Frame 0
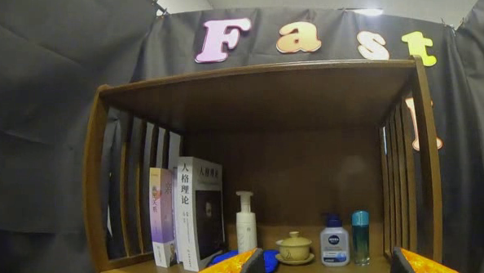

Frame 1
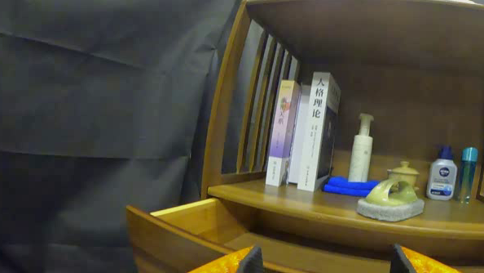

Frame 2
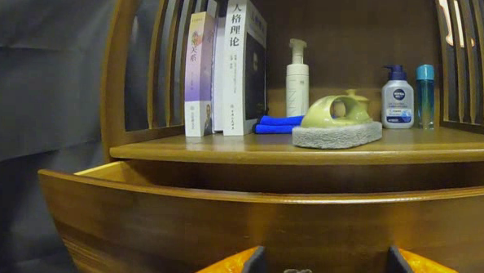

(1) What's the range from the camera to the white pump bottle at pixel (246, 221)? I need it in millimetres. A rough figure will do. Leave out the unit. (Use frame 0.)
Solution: 571
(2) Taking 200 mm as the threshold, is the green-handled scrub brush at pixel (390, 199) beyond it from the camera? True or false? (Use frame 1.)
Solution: true
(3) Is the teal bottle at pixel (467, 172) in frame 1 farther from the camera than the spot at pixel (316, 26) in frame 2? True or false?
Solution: false
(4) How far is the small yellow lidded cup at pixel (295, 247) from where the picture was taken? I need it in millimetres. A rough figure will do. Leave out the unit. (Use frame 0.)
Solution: 526
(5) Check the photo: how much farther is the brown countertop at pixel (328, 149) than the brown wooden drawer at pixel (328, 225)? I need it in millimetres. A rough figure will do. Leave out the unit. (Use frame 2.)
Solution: 123
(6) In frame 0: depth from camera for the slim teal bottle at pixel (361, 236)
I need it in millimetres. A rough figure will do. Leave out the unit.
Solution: 486
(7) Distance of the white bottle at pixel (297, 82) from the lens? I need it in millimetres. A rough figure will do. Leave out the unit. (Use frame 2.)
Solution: 492
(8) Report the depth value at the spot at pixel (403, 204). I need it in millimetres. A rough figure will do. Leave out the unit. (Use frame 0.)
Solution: 373
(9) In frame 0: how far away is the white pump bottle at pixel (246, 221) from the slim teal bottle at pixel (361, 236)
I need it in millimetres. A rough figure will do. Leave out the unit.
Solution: 254
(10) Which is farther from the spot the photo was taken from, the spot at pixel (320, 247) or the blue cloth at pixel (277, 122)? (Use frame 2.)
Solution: blue cloth at pixel (277, 122)
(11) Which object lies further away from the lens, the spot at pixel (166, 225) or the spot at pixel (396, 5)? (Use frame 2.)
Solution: spot at pixel (396, 5)
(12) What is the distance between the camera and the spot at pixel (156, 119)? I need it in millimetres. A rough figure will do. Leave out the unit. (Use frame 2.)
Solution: 457
